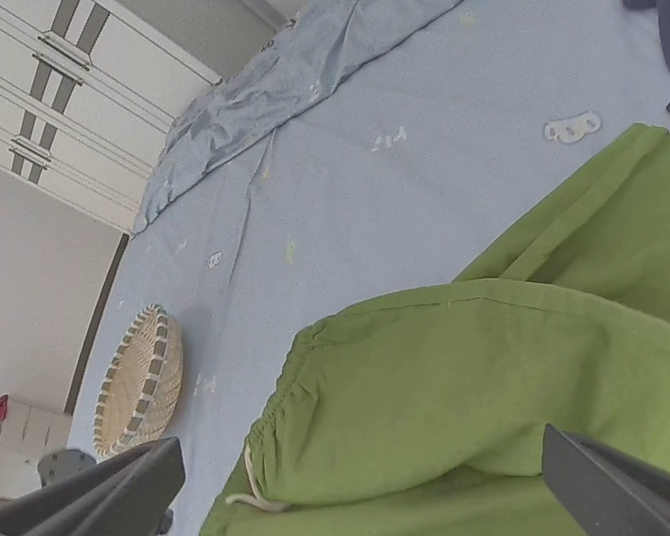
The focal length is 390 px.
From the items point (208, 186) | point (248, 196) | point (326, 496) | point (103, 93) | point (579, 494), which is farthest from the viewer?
point (103, 93)

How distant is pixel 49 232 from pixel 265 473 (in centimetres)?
295.7

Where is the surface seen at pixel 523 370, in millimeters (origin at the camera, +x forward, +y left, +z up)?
(203, -106, -59)

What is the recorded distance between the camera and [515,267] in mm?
260

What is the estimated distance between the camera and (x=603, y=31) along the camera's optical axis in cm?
29.7

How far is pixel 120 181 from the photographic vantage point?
6.339 ft

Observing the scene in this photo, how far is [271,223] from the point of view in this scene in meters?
0.60

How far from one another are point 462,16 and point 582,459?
589 mm

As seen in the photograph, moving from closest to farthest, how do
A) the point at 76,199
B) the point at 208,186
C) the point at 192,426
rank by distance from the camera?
the point at 192,426
the point at 208,186
the point at 76,199

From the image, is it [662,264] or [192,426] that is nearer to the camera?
[662,264]

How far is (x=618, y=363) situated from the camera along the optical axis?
174 millimetres

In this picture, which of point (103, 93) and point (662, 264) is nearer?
point (662, 264)

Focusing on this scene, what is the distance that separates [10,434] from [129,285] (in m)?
2.48

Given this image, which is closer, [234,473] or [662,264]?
[662,264]

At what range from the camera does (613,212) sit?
23.1cm

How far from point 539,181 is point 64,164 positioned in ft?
7.51

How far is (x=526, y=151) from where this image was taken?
32.2 centimetres

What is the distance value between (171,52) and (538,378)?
1.49 m

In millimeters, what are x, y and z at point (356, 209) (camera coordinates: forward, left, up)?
(465, -26, 70)

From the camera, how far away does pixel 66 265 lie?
8.639 feet

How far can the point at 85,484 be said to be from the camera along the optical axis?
0.07m

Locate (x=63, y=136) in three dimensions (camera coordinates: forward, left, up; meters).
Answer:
(1.619, 1.339, 0.630)

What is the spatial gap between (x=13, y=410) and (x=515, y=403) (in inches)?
138.13
